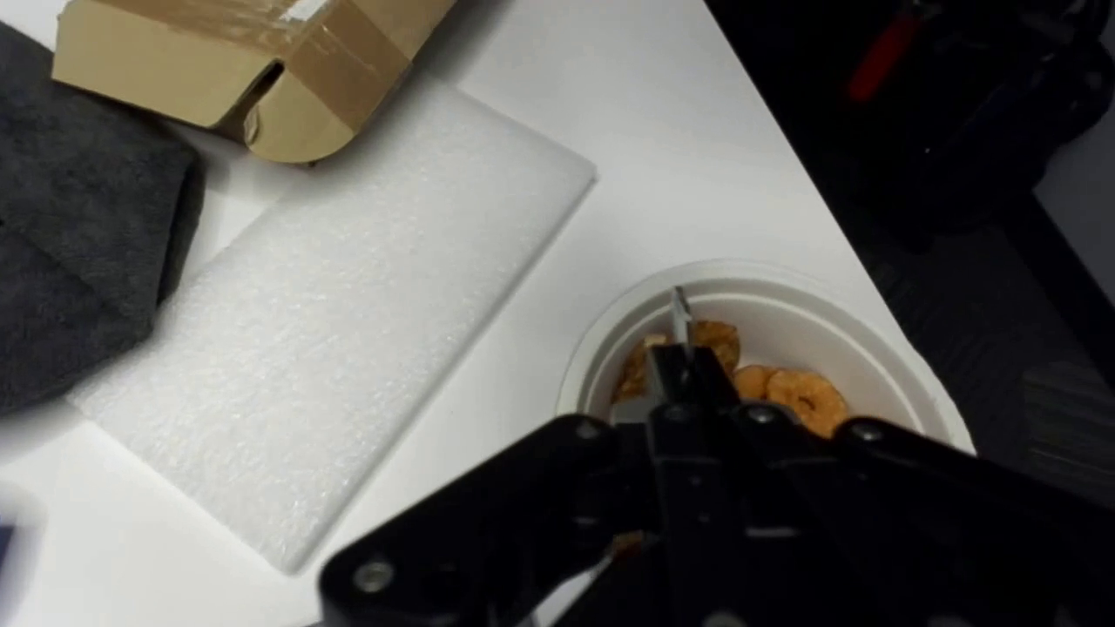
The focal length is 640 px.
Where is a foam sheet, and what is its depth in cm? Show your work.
Location: (365, 321)
Edge pixels: (181, 490), (481, 107)
Apparent span = √((481 - 181)² + (490 - 107)²) = 487 px
Physical span ≈ 23.1 cm
Distance from the camera = focal length × physical span / apparent span = 640 × 23.1 / 487 = 30.4 cm
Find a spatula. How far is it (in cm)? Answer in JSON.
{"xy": [681, 314], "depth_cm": 22.0}
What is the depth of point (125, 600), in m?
0.227
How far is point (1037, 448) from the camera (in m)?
1.222
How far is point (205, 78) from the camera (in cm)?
27.6
